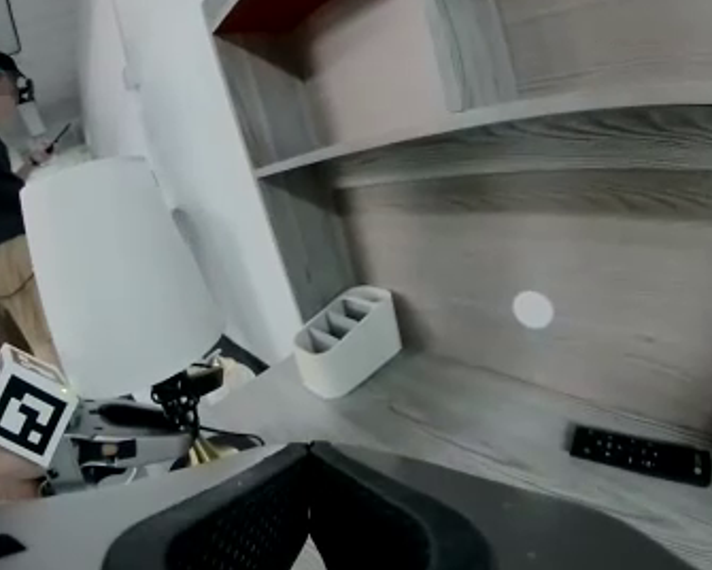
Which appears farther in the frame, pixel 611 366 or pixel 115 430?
pixel 611 366

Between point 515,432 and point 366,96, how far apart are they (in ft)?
1.52

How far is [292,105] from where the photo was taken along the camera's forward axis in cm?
44.7

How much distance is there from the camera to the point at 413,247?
1.524ft

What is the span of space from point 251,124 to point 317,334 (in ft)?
1.11

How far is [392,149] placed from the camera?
15.92 inches

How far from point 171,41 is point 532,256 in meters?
1.04

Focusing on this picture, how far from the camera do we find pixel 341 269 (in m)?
0.56

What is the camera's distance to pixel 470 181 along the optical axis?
0.36m

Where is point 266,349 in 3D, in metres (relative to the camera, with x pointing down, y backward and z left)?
(0.245, -1.157, 0.332)

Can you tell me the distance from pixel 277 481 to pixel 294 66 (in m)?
0.54

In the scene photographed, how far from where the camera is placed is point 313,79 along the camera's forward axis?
439mm

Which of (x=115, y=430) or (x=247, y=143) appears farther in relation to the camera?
(x=247, y=143)

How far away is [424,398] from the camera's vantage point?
44.0cm

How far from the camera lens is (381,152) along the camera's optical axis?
1.366 feet

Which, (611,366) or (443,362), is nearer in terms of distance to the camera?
(611,366)

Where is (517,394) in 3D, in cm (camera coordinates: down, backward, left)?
(14.5, -40.0, -21.7)
